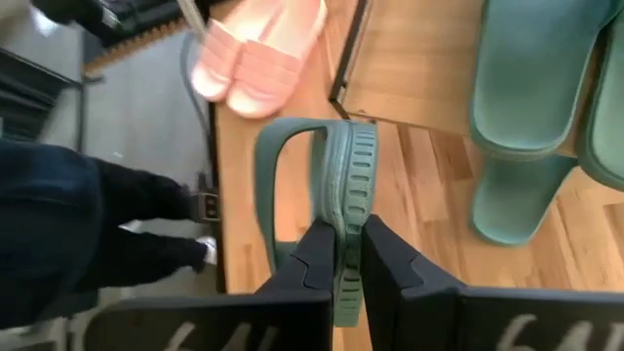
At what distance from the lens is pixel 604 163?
9.79 inches

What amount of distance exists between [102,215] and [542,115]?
966mm

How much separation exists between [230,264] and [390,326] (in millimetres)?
499

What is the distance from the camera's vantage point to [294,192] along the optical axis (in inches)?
20.55

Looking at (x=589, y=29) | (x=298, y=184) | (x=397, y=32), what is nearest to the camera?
(x=589, y=29)

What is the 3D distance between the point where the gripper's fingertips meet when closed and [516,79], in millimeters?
265

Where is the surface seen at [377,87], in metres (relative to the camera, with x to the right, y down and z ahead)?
(0.067, -0.100, 0.354)

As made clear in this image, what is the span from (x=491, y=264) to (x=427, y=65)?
271 mm

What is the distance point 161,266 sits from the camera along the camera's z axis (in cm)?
108.3

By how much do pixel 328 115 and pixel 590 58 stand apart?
1.119ft

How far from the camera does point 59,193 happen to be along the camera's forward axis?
70.2cm

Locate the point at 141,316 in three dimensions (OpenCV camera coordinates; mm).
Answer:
(-20, 16, 35)

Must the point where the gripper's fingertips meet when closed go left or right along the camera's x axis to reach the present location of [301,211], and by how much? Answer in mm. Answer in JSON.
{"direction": "left", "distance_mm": 37}

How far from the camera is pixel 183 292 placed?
1458mm

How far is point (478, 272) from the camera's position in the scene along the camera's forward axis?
41.6 cm

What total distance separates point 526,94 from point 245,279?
456 millimetres

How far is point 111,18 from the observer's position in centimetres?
69.8

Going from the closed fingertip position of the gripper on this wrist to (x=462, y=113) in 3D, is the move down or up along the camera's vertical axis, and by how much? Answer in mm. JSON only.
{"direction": "up", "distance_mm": 82}

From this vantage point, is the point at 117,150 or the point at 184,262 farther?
the point at 117,150

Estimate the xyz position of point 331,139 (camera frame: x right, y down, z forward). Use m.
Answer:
(0.005, -0.012, 0.109)

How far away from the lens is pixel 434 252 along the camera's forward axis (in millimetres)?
438

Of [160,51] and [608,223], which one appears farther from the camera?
[160,51]

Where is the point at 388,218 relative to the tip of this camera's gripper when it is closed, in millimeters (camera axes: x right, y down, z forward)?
(93, 45, 358)

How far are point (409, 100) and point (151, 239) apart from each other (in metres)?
1.03

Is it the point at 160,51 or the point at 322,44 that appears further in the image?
the point at 160,51

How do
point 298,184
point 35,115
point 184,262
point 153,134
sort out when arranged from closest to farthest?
point 298,184, point 184,262, point 153,134, point 35,115

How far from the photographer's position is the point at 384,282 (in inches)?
2.95
